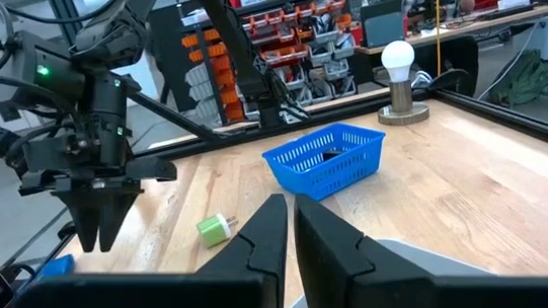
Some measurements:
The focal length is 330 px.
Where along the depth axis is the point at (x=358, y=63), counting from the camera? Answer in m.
2.288 metres or so.
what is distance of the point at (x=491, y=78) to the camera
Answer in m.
Close to 2.757 metres.
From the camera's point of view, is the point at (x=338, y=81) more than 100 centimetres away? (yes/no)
yes
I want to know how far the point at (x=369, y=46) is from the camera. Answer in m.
It's roughly 2.107 metres from the lens.
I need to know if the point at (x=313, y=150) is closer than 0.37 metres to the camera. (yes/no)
no
